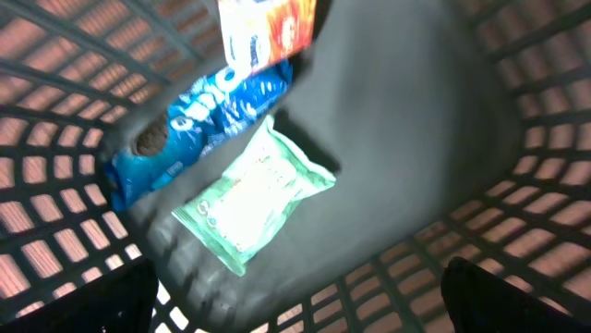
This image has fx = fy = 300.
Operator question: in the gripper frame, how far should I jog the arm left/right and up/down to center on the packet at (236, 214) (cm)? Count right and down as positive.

(-5.1, 7.5)

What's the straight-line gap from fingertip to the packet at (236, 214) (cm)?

16.5

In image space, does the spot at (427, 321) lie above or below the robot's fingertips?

below

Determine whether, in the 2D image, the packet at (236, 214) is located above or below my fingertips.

above

